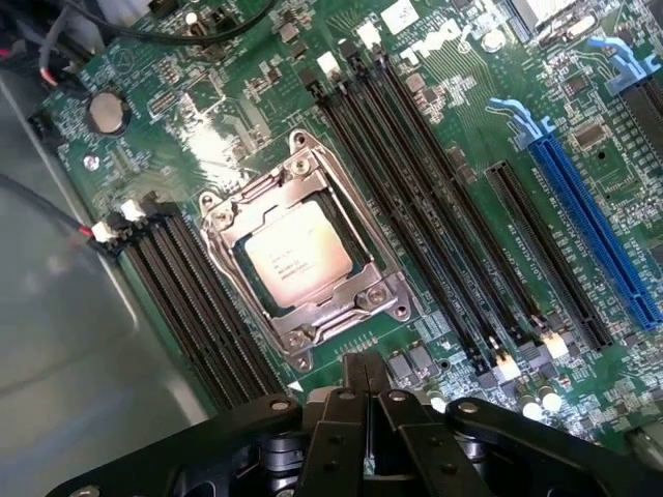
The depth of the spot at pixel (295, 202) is 19.0 cm.
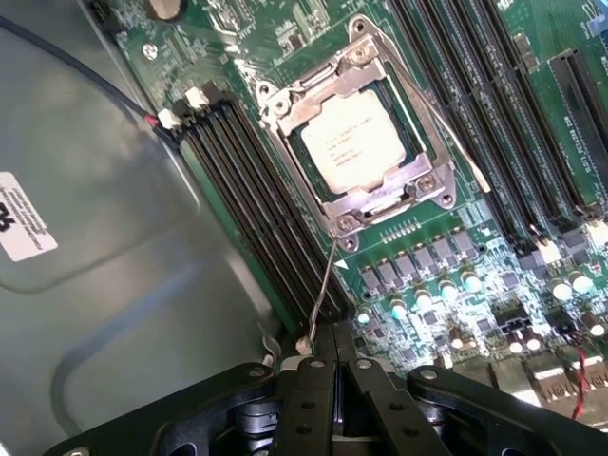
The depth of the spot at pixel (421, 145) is 18.3 cm.
